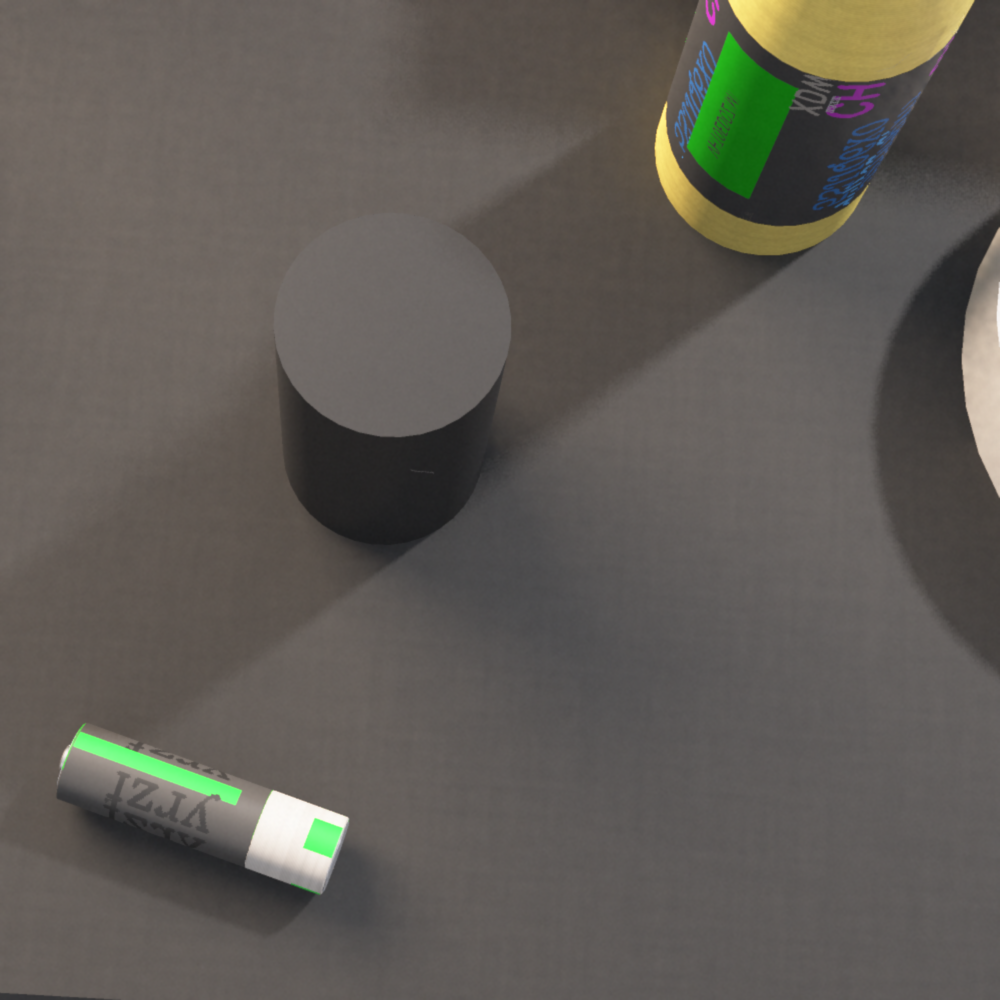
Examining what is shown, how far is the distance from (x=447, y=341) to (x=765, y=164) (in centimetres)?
7.9

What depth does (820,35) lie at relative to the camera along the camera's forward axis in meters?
0.354

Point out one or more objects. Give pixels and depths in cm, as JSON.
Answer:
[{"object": "battery", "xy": [201, 807], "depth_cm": 38.9}]

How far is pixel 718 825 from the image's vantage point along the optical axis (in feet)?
1.343

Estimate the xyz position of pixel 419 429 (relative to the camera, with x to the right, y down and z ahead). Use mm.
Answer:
(-13, -11, 353)

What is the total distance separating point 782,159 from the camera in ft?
1.303

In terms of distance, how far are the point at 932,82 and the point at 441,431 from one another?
0.155 metres

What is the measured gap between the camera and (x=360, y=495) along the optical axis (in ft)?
1.272

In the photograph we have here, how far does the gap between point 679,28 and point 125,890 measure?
7.90 inches

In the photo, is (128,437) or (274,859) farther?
(128,437)

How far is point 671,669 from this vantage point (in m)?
0.417

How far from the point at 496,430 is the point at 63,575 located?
0.085 m

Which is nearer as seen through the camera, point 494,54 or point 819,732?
point 819,732

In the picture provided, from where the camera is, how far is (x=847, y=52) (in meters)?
0.357

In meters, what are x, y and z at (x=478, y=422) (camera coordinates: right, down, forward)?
(-0.004, -0.013, 0.368)

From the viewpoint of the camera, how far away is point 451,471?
0.384 m

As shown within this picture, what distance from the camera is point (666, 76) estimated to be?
0.449m
